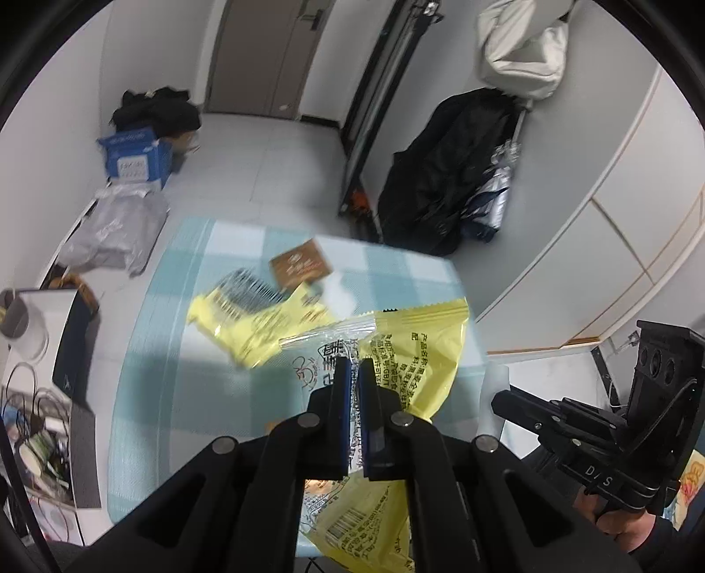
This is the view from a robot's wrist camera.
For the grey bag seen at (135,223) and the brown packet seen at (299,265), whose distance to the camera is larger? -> The more distant is the grey bag.
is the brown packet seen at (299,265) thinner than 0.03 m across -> Nope
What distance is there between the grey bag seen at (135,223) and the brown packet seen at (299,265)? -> Just about 74 cm.
